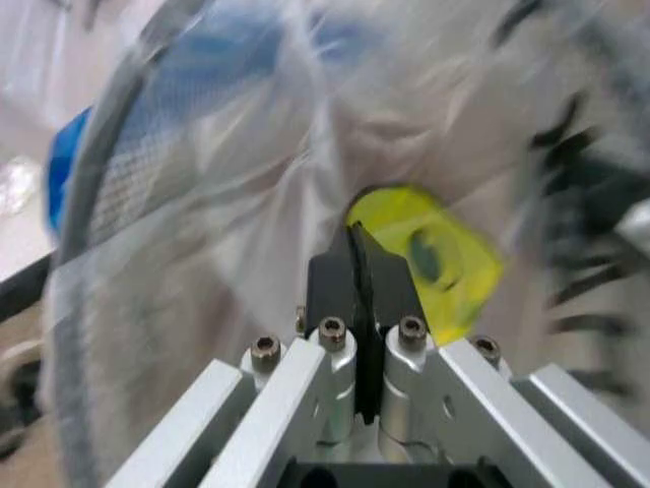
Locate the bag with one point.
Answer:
[244, 173]

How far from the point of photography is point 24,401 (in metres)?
0.404

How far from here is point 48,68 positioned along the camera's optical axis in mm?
218

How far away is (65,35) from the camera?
230 millimetres

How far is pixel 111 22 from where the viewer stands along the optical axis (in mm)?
264

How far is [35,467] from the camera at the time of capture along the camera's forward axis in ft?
1.269

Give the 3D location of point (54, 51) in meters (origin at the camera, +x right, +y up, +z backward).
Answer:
(-0.182, 0.097, -0.222)

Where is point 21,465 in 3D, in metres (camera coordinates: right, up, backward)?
(-0.354, -0.195, -0.386)

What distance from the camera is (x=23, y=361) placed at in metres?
0.416

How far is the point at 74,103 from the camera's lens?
23.9 cm

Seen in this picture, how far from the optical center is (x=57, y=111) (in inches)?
8.94
